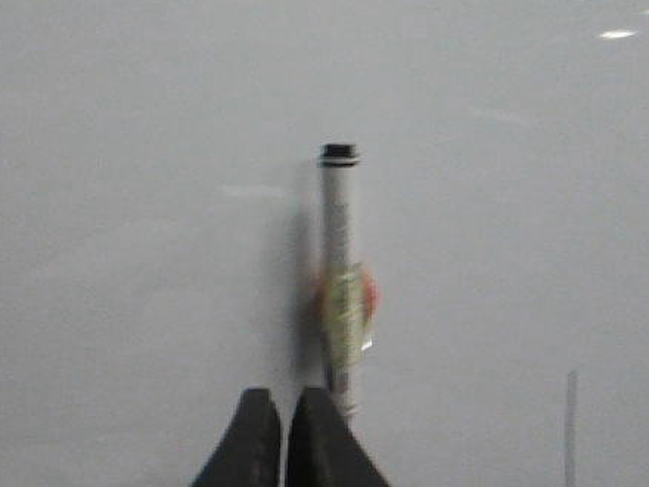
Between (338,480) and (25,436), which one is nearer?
(338,480)

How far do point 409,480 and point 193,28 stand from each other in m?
0.23

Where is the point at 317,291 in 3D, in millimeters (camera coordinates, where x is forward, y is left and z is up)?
(316, 3, -21)

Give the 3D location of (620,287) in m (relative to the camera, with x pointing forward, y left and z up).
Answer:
(0.404, -0.159, -0.023)

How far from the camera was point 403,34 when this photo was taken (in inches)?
12.42

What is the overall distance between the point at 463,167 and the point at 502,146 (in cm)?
2.4

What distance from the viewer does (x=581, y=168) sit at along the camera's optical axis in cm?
37.6

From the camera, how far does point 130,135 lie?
0.27 metres

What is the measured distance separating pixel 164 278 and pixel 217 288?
2.3 centimetres

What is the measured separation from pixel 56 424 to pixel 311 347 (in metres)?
0.11

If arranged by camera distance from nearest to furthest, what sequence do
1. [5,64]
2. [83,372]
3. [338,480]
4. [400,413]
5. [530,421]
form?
[338,480] → [5,64] → [83,372] → [400,413] → [530,421]

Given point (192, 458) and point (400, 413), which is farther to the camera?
point (400, 413)

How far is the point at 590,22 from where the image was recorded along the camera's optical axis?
36.6 cm

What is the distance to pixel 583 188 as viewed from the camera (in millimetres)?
379

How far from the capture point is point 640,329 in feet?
1.37

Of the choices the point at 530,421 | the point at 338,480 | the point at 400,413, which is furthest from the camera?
the point at 530,421

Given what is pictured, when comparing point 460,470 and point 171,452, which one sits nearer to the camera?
point 171,452

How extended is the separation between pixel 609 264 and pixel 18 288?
0.30 meters

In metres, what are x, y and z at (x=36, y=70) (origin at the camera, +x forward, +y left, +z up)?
(0.246, 0.099, 0.060)

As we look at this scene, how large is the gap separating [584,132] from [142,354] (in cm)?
24.3

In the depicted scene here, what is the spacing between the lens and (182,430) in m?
0.29

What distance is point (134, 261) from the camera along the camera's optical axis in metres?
0.27

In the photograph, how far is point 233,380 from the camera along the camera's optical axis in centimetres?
30.1
